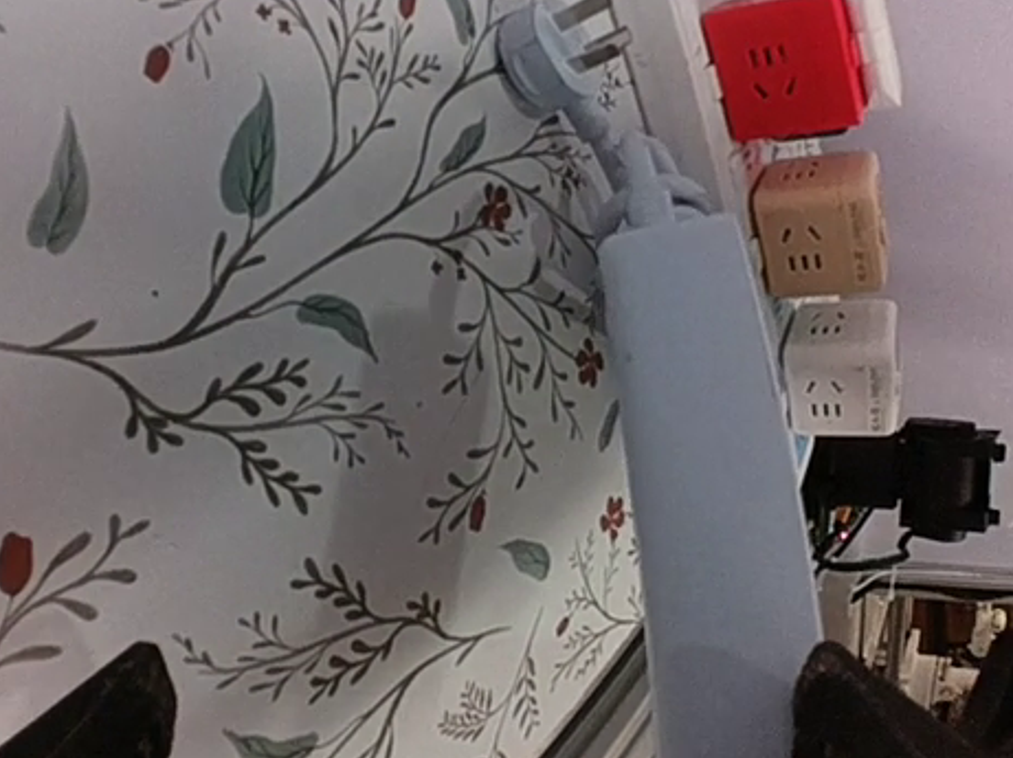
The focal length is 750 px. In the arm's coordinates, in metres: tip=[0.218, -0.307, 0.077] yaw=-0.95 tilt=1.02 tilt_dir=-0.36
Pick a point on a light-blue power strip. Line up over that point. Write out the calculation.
Light-blue power strip: pixel (710, 455)
Where the gripper would land: (185, 584)
Gap right in the picture ~ 0.038 m
Gap up in the picture ~ 0.031 m
Picture right, in the arm's axes = (cos(yaw), sin(yaw)) = (cos(-0.95), sin(-0.95)) = (0.582, -0.813)
Picture up, in the arm's axes = (-sin(yaw), cos(yaw)) = (0.813, 0.582)
Move = gap right * picture right + gap up * picture up = 0.038 * (0.582, -0.813) + 0.031 * (0.813, 0.582) = (0.047, -0.013) m
New position = tip + move = (0.218, -0.307) + (0.047, -0.013) = (0.265, -0.320) m
Distance to move = sqrt(0.047**2 + (-0.013)**2) = 0.049 m
Lined up to begin with (within 0.02 m)? 0.049 >= 0.02, so no
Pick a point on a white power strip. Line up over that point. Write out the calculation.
White power strip: pixel (677, 60)
Where the gripper would land: (185, 584)
Gap right in the picture ~ 0.196 m
Gap up in the picture ~ 0.168 m
Picture right, in the arm's axes = (cos(yaw), sin(yaw)) = (cos(-0.95), sin(-0.95)) = (0.582, -0.813)
Picture up, in the arm's axes = (-sin(yaw), cos(yaw)) = (0.813, 0.582)
Move = gap right * picture right + gap up * picture up = 0.196 * (0.582, -0.813) + 0.168 * (0.813, 0.582) = (0.251, -0.062) m
New position = tip + move = (0.218, -0.307) + (0.251, -0.062) = (0.469, -0.369) m
Distance to move = sqrt(0.251**2 + (-0.062)**2) = 0.259 m
Lined up to begin with (within 0.02 m)? 0.259 >= 0.02, so no
